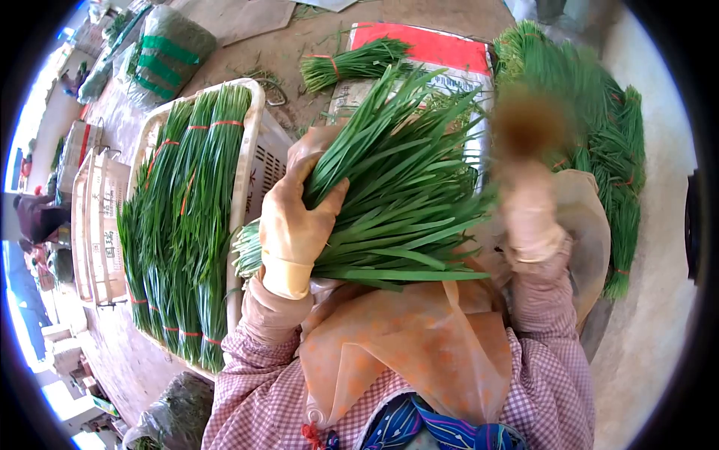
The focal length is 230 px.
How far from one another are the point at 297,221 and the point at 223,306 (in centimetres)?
29.4

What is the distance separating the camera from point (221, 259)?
36.0cm

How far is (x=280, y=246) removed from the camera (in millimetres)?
215

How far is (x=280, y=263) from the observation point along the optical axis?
21.7cm

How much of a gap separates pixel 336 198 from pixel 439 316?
0.189 m

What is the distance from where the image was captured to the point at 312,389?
6.42 inches

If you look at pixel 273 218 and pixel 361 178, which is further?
pixel 361 178

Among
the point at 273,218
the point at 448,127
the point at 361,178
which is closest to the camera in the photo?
the point at 273,218

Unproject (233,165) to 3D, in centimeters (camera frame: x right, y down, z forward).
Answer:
(-22.4, -11.5, 37.6)

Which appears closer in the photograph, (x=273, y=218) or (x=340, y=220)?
(x=273, y=218)

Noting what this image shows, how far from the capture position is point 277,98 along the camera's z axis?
2.460 ft

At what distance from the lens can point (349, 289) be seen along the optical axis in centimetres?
32.9

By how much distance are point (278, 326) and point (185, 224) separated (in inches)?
12.21

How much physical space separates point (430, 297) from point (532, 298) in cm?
14.4

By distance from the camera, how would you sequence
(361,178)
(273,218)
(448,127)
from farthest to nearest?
1. (448,127)
2. (361,178)
3. (273,218)

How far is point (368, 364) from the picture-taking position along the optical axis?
0.583 feet

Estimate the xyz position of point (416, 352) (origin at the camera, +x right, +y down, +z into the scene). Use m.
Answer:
(0.059, 0.116, 0.186)

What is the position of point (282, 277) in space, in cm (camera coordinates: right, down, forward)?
(-6.9, 4.9, 21.5)

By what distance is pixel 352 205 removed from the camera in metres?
0.247

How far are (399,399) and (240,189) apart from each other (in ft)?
1.255

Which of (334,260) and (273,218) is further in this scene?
(334,260)

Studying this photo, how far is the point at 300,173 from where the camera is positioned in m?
0.222

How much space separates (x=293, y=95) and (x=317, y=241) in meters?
0.746
